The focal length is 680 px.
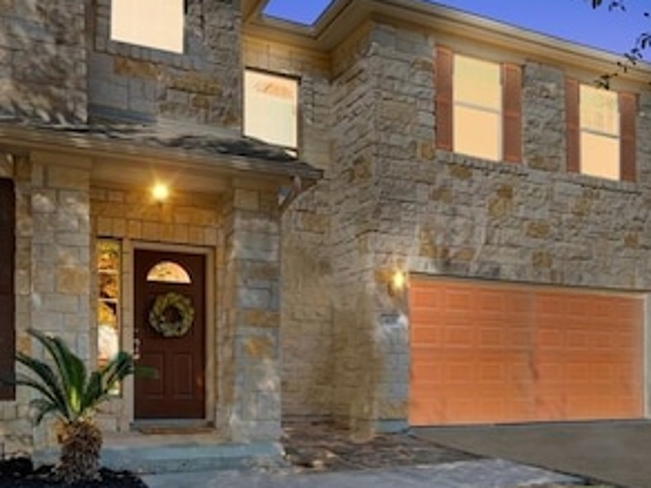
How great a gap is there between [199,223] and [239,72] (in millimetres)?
2435

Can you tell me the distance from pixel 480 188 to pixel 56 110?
7193 millimetres

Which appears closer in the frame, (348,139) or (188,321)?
(188,321)

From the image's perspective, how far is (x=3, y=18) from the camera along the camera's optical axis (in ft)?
26.3

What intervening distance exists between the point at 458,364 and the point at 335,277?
2.61 m

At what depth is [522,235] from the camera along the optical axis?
40.9 feet

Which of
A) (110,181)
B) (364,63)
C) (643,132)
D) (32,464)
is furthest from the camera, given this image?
(643,132)

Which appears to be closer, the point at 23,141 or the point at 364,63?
the point at 23,141

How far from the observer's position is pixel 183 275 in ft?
31.8

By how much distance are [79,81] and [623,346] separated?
10733 millimetres

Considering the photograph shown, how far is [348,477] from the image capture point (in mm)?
7148

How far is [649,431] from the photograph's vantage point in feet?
37.1

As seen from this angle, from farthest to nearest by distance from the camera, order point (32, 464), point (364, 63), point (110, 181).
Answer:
point (364, 63) > point (110, 181) > point (32, 464)

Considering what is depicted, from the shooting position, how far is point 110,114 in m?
9.13

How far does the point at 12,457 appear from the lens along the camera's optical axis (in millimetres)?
7258

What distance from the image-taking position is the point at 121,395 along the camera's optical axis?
8.94 meters

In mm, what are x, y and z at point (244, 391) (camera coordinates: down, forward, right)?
(1820, 8189, -1007)

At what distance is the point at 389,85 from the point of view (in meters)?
11.5

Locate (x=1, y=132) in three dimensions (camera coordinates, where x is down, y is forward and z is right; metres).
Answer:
(-1.16, 7.23, -3.44)

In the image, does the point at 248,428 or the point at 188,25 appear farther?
the point at 188,25

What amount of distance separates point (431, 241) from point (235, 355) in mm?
4592

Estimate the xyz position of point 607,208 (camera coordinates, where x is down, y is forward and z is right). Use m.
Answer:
(-0.63, 13.34, 5.37)

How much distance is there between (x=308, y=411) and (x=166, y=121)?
550 cm
